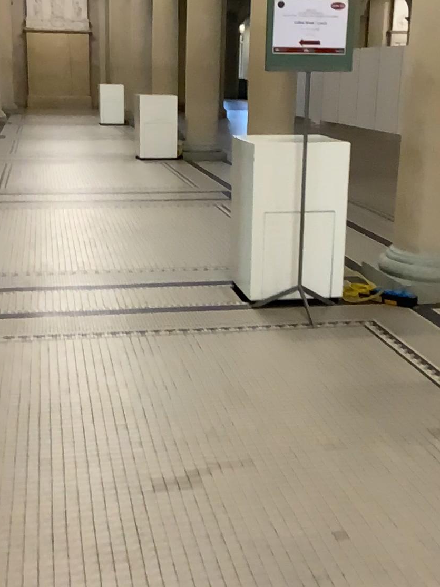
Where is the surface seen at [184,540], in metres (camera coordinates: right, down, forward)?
(-0.11, 0.77, 2.64)

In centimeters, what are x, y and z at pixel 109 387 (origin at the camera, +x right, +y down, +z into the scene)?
(-50, 43, 385)

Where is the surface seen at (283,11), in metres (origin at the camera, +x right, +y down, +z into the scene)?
(0.35, -1.57, 4.66)

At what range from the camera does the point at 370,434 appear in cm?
342

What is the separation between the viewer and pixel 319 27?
4664 millimetres

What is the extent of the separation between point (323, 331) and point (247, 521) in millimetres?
2129

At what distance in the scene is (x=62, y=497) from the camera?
2859mm

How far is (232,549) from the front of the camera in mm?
2602

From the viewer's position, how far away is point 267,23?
469 centimetres

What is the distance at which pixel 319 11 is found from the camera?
4677mm

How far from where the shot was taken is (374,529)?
272cm

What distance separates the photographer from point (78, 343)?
4.44 meters

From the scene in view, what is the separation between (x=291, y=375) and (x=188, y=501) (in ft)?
4.34

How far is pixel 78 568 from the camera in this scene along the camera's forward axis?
8.11 ft
